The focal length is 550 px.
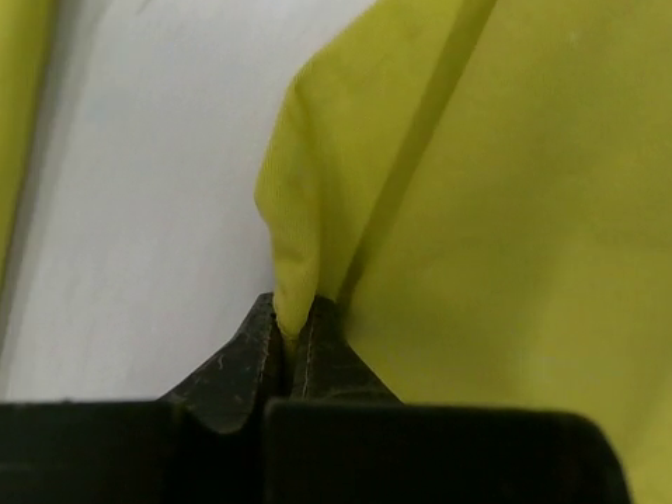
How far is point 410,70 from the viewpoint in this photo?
121mm

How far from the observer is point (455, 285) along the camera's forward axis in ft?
0.45

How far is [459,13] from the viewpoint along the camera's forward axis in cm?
11.7

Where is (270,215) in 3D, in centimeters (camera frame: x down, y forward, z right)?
(-0.8, 12.5, -1.5)

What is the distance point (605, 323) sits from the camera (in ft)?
0.47

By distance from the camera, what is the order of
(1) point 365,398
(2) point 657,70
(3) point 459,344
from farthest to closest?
(3) point 459,344 > (2) point 657,70 > (1) point 365,398

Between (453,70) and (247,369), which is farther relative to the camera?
(453,70)

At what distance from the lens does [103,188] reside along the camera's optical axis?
137 mm

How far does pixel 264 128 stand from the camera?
5.13 inches

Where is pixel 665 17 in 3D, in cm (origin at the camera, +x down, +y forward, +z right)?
(-4.9, 11.5, 6.9)

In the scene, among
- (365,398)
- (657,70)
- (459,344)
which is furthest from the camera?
(459,344)

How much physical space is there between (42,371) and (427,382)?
0.11m

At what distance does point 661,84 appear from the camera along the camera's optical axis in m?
0.12

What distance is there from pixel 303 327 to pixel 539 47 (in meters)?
0.08

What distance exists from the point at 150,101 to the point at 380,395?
88mm

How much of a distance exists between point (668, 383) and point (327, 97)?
4.59 inches

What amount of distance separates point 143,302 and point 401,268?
7.1 cm

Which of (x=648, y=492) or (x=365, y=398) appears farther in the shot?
(x=648, y=492)

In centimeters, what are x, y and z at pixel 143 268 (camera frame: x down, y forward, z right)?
(0.5, 14.6, -5.1)

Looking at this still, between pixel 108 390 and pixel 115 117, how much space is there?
0.269 ft

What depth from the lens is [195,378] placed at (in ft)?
0.29

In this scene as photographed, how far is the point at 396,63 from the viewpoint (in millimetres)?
121
